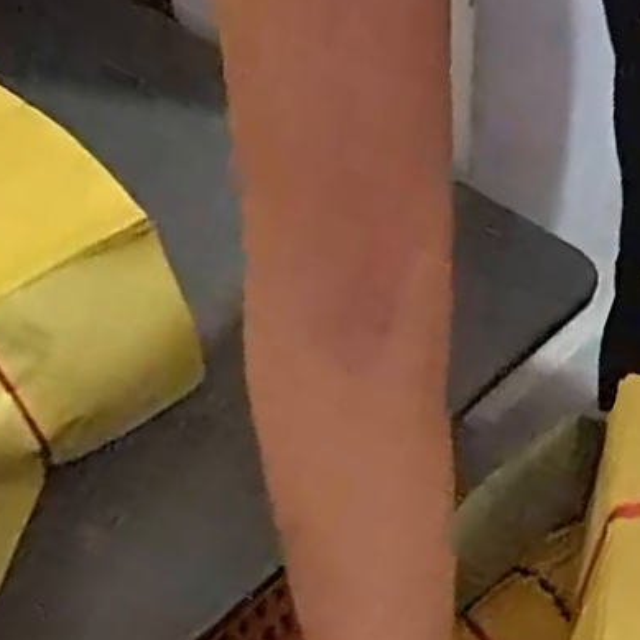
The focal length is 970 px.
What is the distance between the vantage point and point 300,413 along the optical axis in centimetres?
32.7

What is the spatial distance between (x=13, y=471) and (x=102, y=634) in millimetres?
187

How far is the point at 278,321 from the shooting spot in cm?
32.7

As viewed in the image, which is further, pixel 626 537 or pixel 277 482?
pixel 626 537

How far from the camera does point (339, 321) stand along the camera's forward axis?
328 millimetres

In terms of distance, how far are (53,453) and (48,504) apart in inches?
1.61

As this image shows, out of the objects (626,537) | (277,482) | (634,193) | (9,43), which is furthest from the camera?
(9,43)

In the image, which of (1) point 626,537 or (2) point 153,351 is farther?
(2) point 153,351

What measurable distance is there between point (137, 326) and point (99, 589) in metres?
0.21

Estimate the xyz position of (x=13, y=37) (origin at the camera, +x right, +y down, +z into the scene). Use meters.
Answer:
(-0.225, -0.209, 0.769)

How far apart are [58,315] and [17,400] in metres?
0.06

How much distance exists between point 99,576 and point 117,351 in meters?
0.19

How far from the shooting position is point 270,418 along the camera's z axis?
12.87 inches

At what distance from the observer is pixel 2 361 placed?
23.37 inches

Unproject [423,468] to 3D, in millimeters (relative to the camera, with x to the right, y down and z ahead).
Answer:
(36, 52, 333)

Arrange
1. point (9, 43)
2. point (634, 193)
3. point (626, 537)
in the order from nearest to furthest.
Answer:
point (626, 537), point (634, 193), point (9, 43)

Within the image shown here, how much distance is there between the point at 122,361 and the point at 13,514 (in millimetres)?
120

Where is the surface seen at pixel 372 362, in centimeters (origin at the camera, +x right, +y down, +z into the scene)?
(1.8, 1.5, 32.6)

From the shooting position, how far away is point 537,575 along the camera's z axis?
52.4 cm

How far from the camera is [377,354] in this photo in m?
0.32

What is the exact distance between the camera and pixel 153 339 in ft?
2.28

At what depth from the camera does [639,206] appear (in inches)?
26.31
